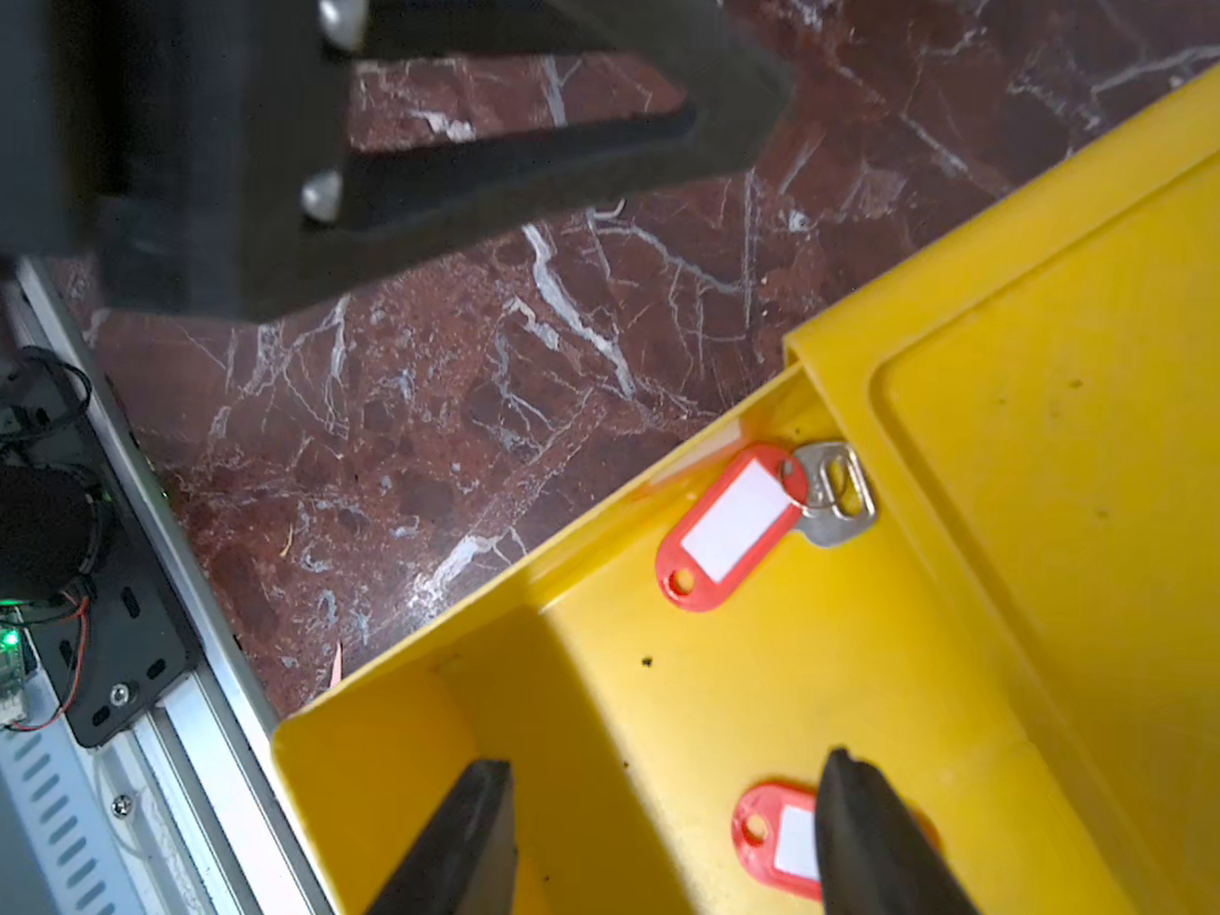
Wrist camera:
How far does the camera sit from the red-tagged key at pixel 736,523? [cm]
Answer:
19.8
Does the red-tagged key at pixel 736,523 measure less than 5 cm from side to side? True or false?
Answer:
True
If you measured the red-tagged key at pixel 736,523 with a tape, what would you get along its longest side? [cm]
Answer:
4.9
